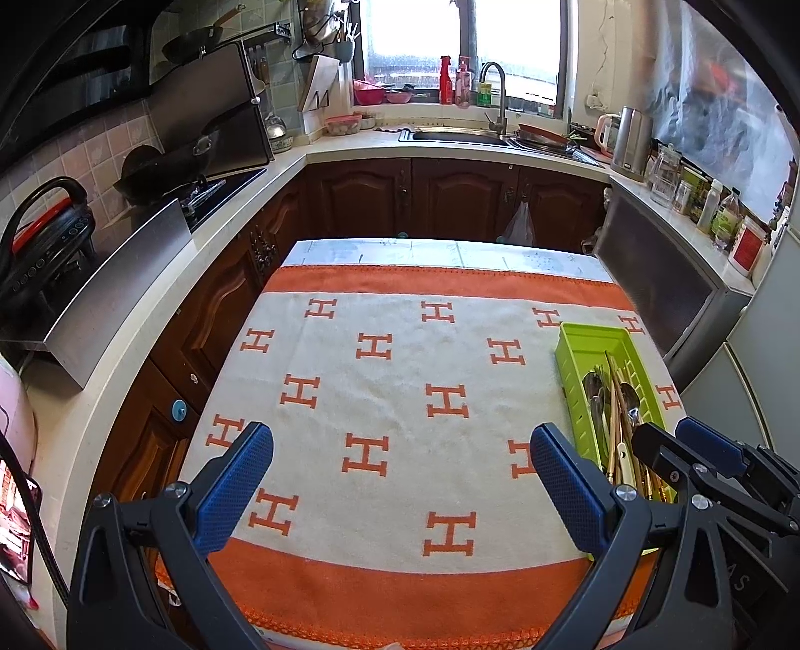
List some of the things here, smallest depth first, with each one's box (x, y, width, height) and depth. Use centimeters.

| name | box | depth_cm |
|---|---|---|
| orange white tablecloth | [182, 265, 502, 385] | 27.0 |
| metal spoon | [620, 383, 22, 45] | 29.4 |
| green plastic basket | [556, 323, 108, 144] | 38.1 |
| kitchen sink | [400, 128, 202, 40] | 106.6 |
| red spray bottle | [440, 56, 14, 49] | 108.4 |
| pink soap bottle | [454, 56, 18, 52] | 108.6 |
| pink plastic bowl | [354, 88, 32, 18] | 112.7 |

